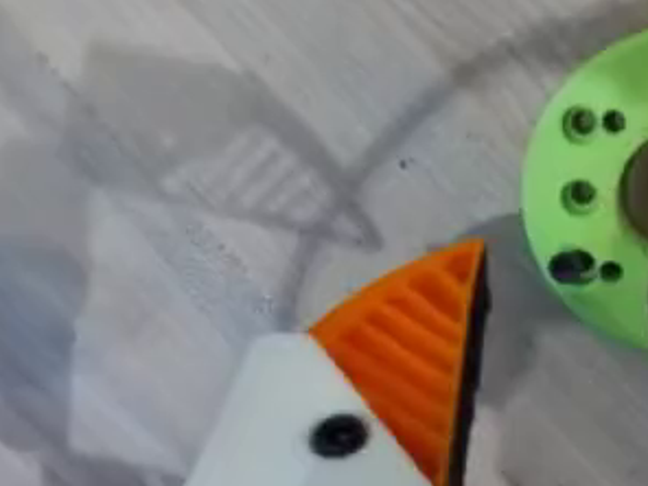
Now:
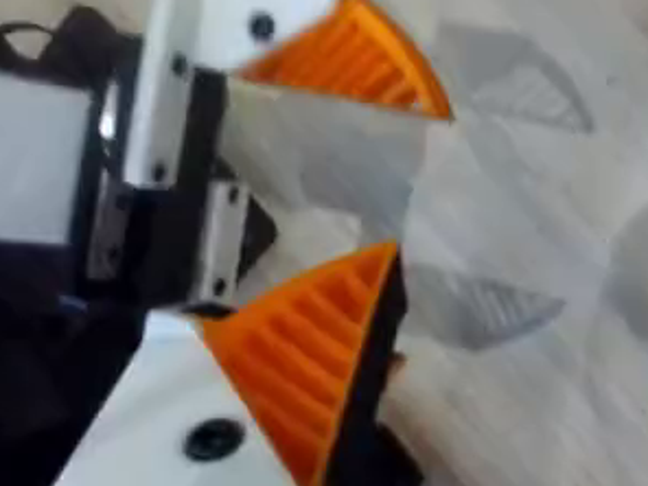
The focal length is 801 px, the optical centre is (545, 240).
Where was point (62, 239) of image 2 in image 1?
out of view
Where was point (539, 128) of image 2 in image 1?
[286, 239]
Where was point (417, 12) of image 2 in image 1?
[46, 24]
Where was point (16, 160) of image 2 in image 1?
out of view
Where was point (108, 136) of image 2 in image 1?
out of view
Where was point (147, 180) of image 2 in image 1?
out of view
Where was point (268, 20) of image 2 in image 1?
out of view
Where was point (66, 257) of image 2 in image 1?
out of view
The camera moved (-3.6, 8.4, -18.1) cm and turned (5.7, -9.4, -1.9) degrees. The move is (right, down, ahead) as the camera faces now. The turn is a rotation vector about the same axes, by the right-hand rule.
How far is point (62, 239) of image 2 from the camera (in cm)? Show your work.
Match in image 1: out of view, so can't triangulate
Depth: about 28.4 cm
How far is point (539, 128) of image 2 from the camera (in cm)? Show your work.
Match in image 1: (286, 239)
Lens distortion: small
With the camera's turn undone = (286, 239) rotated by (-5.7, 9.4, 1.9) degrees = (423, 311)
Shift in y = 311 - 128 = 183 px
Pixels from centre = 311 - 240 = 71 px
Depth = (focal length * move down - pixels from centre * move ahead) / shift = (801 * 8.4 - 71 * (-18.1)) / 183 = (6728.4 - (-1285.1)) / 183 = 8013.5 / 183 = 43.8 cm
